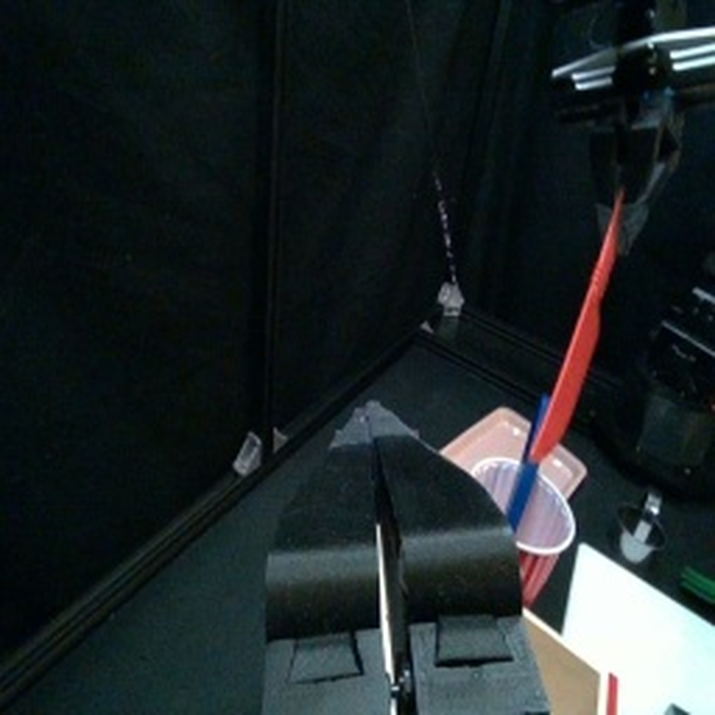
How far is the surface at [300, 680] from me, looking through this camera? No need to be exact.
About 7cm

distance from the surface at [492, 571] to the surface at [300, 680]? No need to be exact.
About 3cm

Estimate the camera's range to the surface at [434, 473]. No need to be exact.
About 10cm

In this image, is the surface at [291, 627] over 4cm away from the camera? Yes or no?
Yes

From the surface at [291, 627], how far is the surface at [434, 473]? No need to be exact.
About 4cm

what depth is the surface at [523, 627] at
No need to be exact.
About 7cm

How much distance separates the camera from the surface at [487, 632]? No need to be exact.
About 7cm

Please report the distance between the lens and the surface at [492, 571]. No need to be exact.
About 7cm

